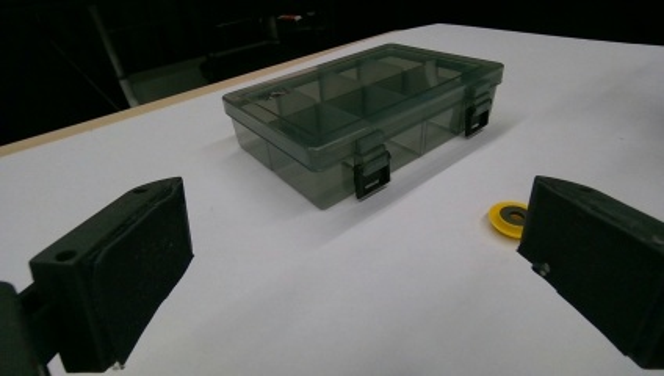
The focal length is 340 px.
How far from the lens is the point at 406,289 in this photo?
16.7cm

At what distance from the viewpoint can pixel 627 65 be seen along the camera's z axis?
38.9 centimetres

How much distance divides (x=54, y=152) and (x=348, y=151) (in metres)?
0.306

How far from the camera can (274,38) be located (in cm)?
171.6

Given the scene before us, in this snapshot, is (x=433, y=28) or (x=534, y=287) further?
(x=433, y=28)

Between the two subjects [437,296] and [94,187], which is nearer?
[437,296]

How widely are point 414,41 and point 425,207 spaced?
417 mm

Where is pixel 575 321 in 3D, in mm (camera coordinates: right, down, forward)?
(106, 58, 146)

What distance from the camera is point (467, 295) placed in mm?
161

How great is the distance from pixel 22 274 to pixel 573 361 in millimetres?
283

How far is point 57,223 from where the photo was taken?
0.234m

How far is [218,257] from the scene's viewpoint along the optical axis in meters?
0.195

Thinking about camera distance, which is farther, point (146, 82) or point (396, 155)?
point (146, 82)

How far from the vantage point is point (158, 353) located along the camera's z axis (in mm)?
151

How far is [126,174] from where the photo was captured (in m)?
0.281

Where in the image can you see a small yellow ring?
[508, 216]

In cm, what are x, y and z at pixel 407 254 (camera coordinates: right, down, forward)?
(4.1, 3.6, 18.5)

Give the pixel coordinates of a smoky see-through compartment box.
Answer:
[368,115]

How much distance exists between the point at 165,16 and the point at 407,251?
5.818 feet
